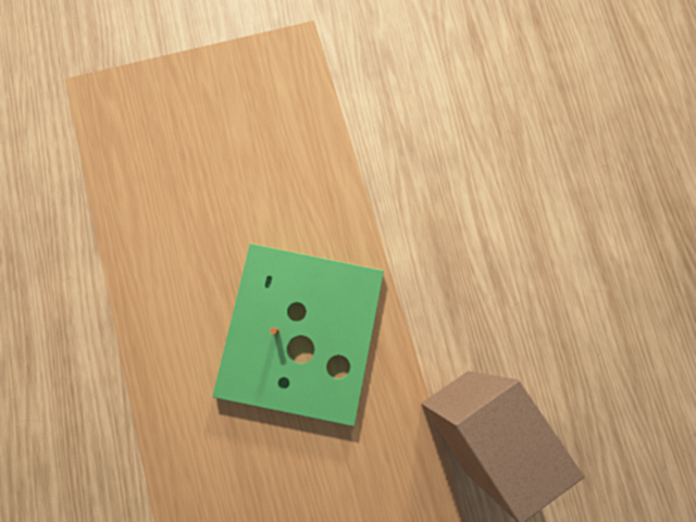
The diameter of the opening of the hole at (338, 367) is 20 mm.
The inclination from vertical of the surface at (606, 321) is 90°.
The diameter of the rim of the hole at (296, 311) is 16 mm.
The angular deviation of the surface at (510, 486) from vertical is 90°.
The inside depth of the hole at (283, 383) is 11 mm.
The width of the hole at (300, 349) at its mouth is 23 mm.
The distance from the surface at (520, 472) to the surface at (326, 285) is 199 mm.
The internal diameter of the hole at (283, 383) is 10 mm.
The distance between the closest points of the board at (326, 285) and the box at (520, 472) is 52 mm.
